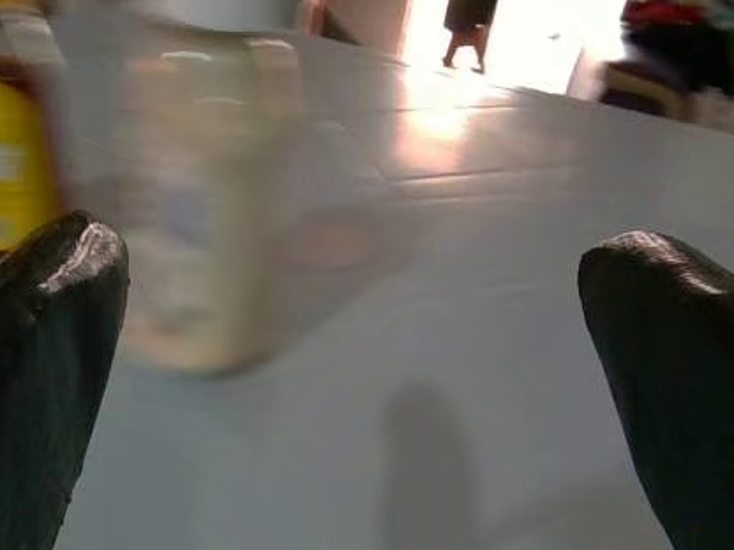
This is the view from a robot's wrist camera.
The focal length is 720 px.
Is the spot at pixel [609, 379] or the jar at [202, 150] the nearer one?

The spot at pixel [609, 379] is closer to the camera.

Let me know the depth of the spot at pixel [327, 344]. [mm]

Depth: 287 mm.

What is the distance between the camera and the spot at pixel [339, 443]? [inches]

Roughly 9.6 in.

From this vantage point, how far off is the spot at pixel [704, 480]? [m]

0.081 m or so.

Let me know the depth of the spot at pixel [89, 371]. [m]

Roughly 0.085 m from the viewpoint.

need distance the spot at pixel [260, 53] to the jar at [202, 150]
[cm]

It comes to 3.4 cm.

